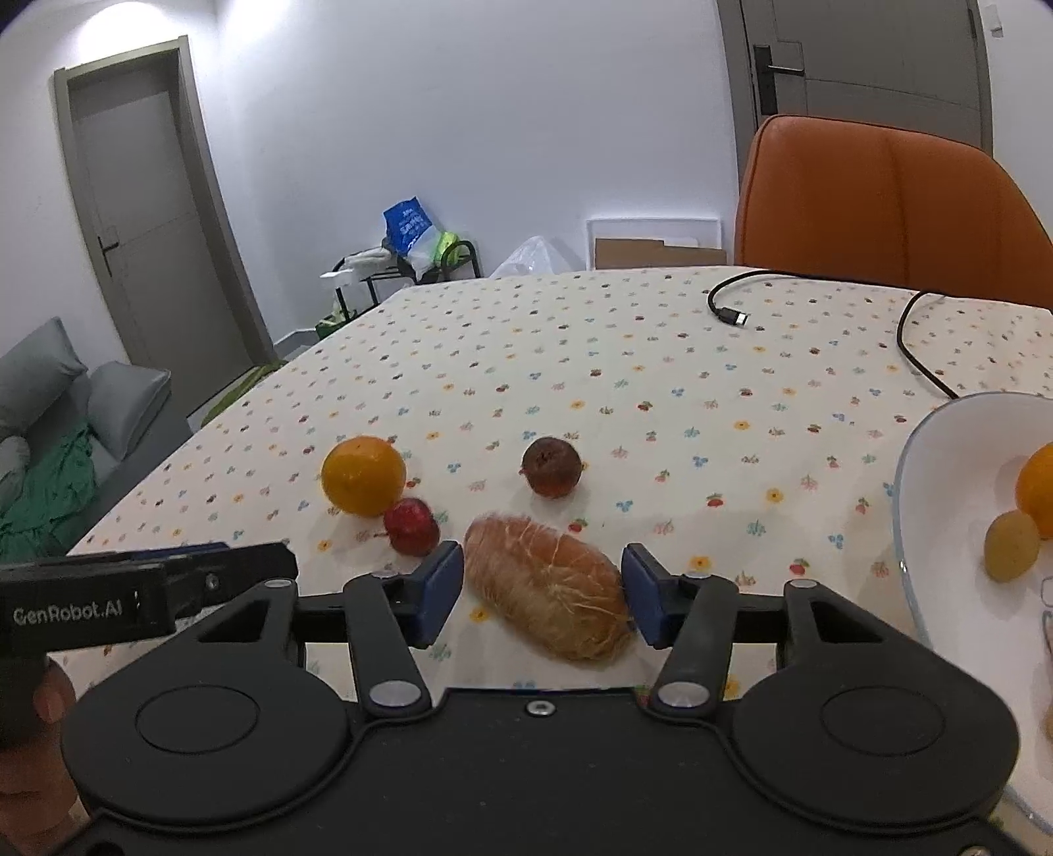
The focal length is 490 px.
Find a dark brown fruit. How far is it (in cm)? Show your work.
Location: (551, 466)
Edges: (529, 445), (574, 489)
Span in pixels = √((574 − 529)² + (489 − 445)²) = 63 px
Actual span ≈ 2.7 cm
Depth = focal length × actual span / span in pixels = 490 × 2.7 / 63 = 21.0 cm
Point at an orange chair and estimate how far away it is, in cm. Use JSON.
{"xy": [882, 198], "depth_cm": 41.5}
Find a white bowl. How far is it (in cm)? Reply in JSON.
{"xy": [935, 501], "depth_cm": 13.3}
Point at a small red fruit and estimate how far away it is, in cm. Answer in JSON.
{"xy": [412, 527], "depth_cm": 18.5}
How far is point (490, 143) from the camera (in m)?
1.533
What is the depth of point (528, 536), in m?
0.166
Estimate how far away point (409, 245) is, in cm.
169.3
